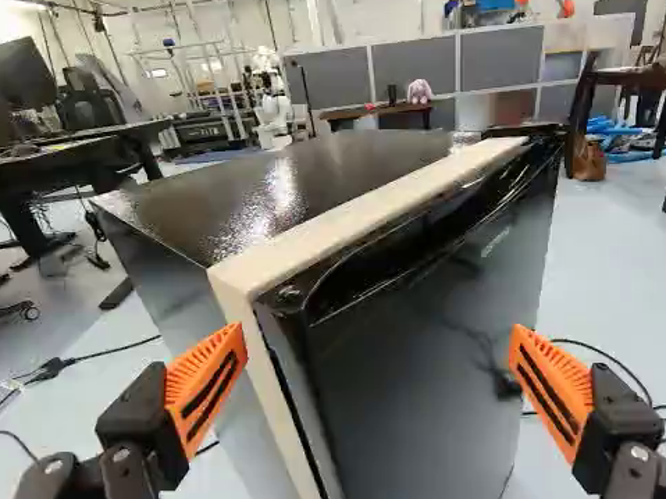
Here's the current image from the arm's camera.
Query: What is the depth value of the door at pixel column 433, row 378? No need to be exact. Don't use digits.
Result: Eleven inches
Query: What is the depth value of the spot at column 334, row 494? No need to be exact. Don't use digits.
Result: Ten inches
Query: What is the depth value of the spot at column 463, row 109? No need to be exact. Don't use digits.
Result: One hundred thirty-three inches
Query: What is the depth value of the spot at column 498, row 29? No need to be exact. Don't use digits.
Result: One hundred nineteen inches
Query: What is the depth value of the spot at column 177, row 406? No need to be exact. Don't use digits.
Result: Five inches
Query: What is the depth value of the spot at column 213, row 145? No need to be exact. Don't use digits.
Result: Two hundred twenty-nine inches
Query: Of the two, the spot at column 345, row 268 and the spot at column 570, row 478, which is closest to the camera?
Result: The spot at column 345, row 268
